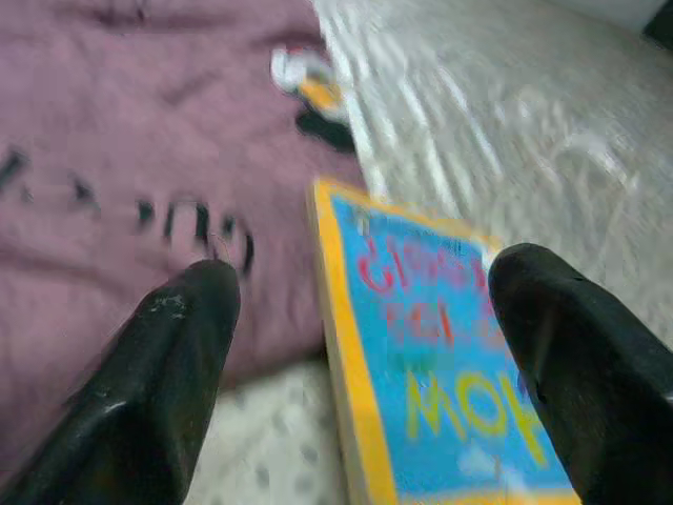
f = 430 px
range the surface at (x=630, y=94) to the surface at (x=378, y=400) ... 94 cm
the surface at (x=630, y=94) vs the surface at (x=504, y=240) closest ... The surface at (x=504, y=240)
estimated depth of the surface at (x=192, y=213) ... 18 cm
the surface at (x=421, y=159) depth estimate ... 39 cm
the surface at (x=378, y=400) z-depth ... 18 cm
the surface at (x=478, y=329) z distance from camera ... 24 cm
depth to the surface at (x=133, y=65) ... 29 cm
